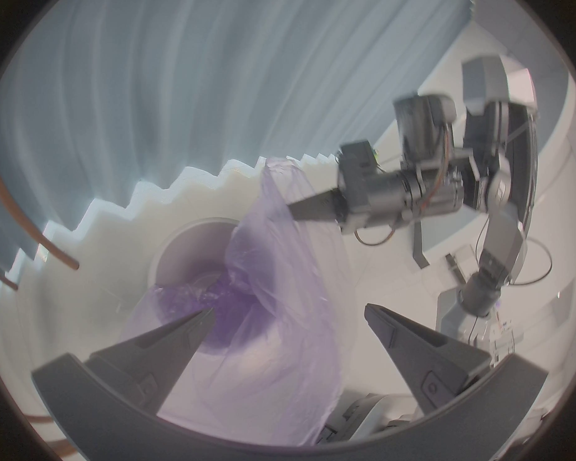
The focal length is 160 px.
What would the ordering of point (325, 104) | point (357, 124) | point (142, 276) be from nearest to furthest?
1. point (142, 276)
2. point (325, 104)
3. point (357, 124)

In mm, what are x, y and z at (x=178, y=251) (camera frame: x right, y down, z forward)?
(-195, 39, 252)

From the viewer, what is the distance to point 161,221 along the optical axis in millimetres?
445

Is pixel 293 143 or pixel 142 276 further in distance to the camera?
pixel 293 143

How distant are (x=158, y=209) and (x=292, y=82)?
2.169 feet

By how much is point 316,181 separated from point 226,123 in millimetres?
661

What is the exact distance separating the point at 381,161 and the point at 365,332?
1.96m

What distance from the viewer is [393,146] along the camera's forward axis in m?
1.58

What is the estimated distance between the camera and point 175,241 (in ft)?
0.77

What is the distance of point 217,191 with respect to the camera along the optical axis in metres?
0.61

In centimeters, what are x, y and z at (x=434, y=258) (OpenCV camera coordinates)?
(112.5, 22.0, 96.8)

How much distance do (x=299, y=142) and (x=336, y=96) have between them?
324 mm

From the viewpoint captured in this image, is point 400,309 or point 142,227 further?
point 400,309

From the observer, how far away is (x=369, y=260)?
79.8 centimetres

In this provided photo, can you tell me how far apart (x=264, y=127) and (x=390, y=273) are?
998mm

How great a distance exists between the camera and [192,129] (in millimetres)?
442

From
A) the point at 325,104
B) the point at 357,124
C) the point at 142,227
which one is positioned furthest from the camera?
the point at 357,124

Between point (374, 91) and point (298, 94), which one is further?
point (374, 91)

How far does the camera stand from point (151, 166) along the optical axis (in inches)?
15.86

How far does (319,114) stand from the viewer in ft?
2.40

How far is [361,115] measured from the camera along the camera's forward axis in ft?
3.13

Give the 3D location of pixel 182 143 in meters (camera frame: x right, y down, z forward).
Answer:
(-0.359, -0.295, 0.444)

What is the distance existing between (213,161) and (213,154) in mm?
35
